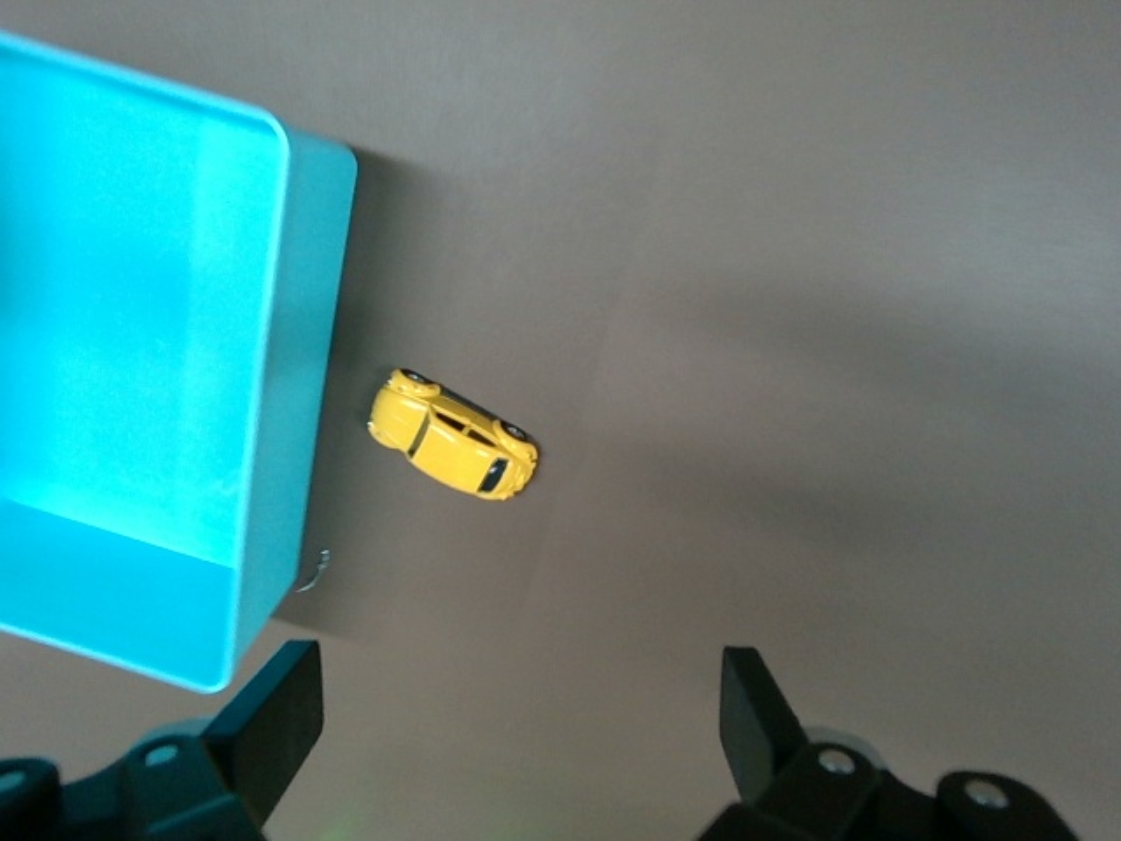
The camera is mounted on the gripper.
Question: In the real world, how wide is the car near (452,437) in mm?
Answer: 51

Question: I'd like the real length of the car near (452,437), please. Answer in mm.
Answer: 106

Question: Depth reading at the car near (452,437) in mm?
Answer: 396

